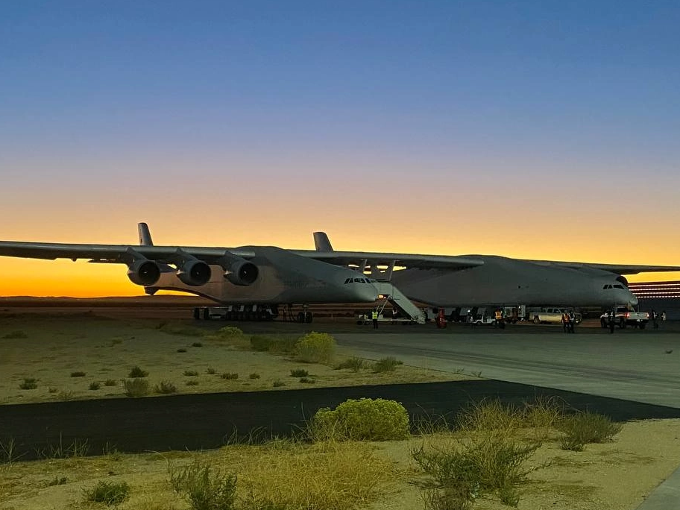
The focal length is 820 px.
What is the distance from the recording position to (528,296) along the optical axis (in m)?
45.6

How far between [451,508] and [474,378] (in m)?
11.6

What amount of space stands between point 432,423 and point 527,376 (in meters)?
7.66

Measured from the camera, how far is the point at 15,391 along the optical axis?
15.8 metres

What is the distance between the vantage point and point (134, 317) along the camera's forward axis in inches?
2620

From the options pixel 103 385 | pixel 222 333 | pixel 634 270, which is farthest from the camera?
pixel 634 270

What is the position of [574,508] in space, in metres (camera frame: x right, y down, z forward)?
(1.82, 1.98, 6.55)

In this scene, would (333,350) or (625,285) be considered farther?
(625,285)

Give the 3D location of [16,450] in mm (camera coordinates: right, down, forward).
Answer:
(-3673, 2228, 9162)

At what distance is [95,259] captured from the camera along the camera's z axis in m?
47.8

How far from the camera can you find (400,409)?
1010 centimetres

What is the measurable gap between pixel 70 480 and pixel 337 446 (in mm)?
2548

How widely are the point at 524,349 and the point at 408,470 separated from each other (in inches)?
770

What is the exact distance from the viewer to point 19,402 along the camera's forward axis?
13952 millimetres

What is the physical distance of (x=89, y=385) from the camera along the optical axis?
54.6 ft

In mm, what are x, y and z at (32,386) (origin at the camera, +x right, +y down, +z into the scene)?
(-6178, 2649, 16200)

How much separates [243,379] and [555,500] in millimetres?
11899

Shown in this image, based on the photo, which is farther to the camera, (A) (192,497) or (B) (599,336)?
(B) (599,336)

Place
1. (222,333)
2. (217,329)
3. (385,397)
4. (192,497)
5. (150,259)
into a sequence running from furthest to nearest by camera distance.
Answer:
(150,259)
(217,329)
(222,333)
(385,397)
(192,497)

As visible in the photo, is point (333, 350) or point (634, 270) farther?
point (634, 270)

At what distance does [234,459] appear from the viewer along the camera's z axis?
8370mm

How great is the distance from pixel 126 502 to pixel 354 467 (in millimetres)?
1915

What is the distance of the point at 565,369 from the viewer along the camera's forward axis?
19.7 metres
